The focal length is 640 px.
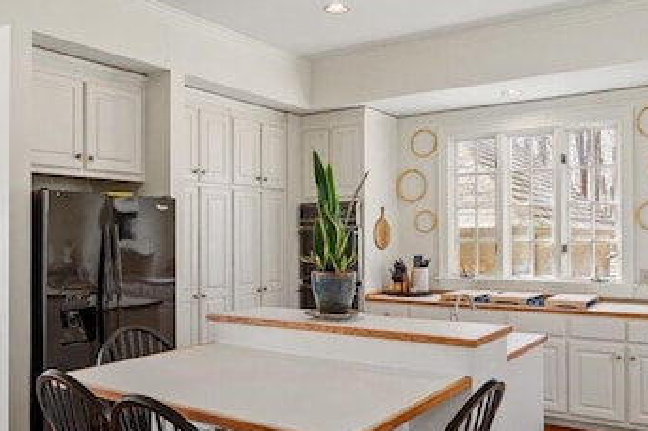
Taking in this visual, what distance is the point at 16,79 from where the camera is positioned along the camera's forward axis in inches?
134

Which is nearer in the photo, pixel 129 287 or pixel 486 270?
pixel 129 287

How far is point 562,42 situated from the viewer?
168 inches

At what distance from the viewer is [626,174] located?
188 inches

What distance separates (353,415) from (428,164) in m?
4.08

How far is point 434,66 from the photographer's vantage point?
4823 millimetres

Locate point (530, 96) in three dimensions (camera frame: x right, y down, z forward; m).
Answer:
(1.60, -0.92, 4.96)

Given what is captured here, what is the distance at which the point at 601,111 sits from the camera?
4880mm

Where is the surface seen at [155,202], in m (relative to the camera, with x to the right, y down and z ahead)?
(-1.02, -0.08, 3.94)

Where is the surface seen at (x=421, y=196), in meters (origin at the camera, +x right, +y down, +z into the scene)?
(0.87, -0.16, 5.70)

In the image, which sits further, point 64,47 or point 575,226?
point 575,226

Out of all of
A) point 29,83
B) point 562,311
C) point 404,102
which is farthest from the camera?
point 404,102

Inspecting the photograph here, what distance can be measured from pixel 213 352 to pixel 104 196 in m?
1.34

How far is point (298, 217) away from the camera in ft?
18.3

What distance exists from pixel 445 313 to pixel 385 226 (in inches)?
41.9

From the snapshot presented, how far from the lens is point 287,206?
5550 mm

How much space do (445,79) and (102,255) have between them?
271 cm

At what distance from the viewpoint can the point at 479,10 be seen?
4.25 meters

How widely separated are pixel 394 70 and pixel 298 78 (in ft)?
2.73

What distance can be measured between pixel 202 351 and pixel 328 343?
62 centimetres

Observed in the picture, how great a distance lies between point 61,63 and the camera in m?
3.81

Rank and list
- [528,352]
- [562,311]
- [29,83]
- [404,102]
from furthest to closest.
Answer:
[404,102], [562,311], [29,83], [528,352]
